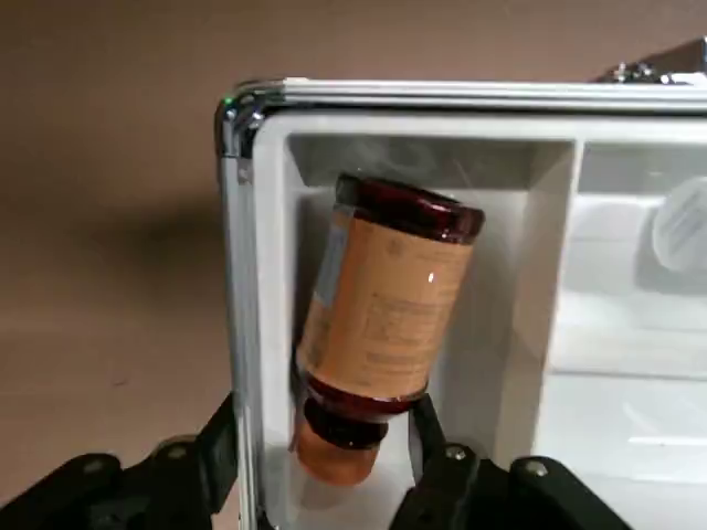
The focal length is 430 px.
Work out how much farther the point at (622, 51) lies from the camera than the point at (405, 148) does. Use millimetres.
approximately 68mm
